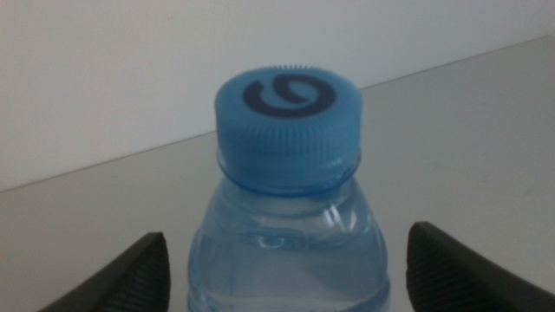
1. fingertips—the bottle located at [288, 113] distance? Use inches.
Around 10.2 in.
